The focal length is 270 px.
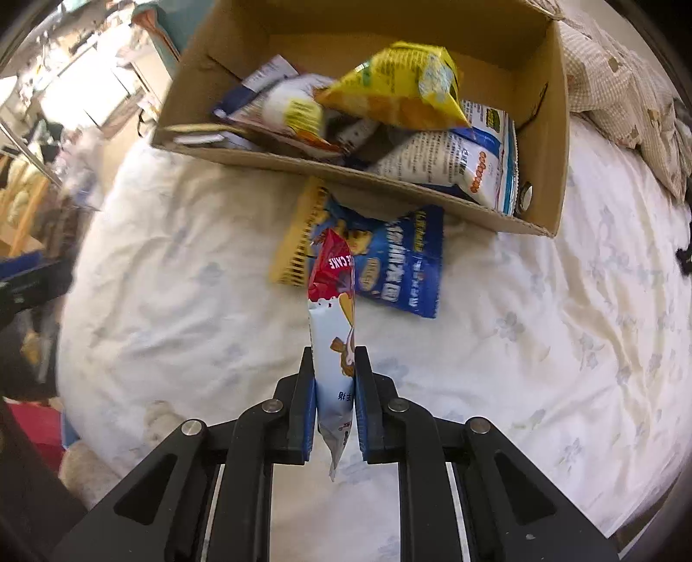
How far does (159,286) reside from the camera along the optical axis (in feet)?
0.64

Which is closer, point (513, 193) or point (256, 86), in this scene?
point (513, 193)

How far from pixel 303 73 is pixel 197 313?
24.4 cm

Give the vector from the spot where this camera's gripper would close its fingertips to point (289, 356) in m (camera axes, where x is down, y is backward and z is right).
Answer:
(0.009, -0.040, -0.031)

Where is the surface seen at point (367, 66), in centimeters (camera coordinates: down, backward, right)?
(-12.7, -11.4, 1.8)

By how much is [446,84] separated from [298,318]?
0.17m

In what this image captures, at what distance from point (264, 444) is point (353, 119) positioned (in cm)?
20.9

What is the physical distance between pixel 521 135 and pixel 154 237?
0.34 m

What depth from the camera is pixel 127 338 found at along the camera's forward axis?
0.18m

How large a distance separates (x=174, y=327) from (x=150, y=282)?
5.4cm

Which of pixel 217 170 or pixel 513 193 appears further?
pixel 217 170

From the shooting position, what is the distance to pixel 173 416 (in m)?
0.16

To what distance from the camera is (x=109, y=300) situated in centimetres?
19.7

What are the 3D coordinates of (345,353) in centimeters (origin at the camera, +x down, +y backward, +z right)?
(2.4, -9.3, 0.4)

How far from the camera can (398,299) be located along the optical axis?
158 millimetres

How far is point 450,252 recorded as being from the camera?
0.592 ft

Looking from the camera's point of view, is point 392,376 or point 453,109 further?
point 392,376

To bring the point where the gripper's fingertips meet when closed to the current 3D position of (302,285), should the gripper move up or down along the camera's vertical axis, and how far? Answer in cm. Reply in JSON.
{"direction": "up", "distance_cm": 3.8}

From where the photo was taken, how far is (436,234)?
153 millimetres

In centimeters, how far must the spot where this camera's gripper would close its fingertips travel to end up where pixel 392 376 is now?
5.0

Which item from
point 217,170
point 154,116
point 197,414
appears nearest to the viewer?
point 197,414

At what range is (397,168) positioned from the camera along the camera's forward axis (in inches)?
6.31

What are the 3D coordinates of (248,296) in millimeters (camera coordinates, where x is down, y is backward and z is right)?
(6, -186, -63)

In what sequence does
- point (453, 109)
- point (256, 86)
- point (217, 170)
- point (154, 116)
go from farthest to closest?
1. point (154, 116)
2. point (217, 170)
3. point (256, 86)
4. point (453, 109)

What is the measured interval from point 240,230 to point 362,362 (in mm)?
156

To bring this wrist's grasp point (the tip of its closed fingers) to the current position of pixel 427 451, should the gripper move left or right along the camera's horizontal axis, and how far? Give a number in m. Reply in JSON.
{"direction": "right", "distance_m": 0.023}

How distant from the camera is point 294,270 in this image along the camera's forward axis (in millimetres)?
167
